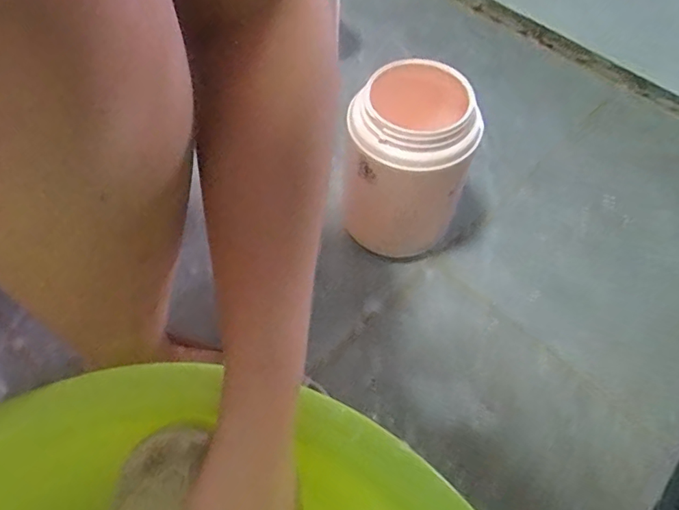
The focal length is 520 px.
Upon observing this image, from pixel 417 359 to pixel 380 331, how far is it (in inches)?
1.86

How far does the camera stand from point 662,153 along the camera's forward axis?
2.198 ft

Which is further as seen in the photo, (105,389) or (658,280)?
(658,280)

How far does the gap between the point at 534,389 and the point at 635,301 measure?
0.16m

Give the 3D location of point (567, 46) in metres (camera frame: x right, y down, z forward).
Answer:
(0.314, -0.289, 0.743)

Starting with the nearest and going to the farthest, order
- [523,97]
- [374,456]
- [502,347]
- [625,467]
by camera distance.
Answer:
[374,456], [625,467], [502,347], [523,97]

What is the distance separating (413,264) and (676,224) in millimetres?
311

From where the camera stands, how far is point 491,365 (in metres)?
0.54

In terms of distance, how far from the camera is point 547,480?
48.0cm

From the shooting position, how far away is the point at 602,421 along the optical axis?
0.51 meters

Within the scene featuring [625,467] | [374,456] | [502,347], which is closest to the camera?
[374,456]

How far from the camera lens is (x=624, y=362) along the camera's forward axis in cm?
53.9

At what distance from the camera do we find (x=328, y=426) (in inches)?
12.80

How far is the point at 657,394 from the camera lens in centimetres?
51.8

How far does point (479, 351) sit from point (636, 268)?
21.6 cm

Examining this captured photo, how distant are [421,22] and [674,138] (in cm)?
39.3

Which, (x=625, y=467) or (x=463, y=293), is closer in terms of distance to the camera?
(x=625, y=467)

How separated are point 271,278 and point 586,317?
419 millimetres

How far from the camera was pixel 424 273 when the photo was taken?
581 mm

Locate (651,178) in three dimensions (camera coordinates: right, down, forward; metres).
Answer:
(0.375, -0.092, 0.657)

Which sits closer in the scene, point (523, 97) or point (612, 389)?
point (612, 389)

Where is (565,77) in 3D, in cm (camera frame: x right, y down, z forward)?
(31.9, -25.3, 76.4)

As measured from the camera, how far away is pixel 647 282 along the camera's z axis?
59.8 cm
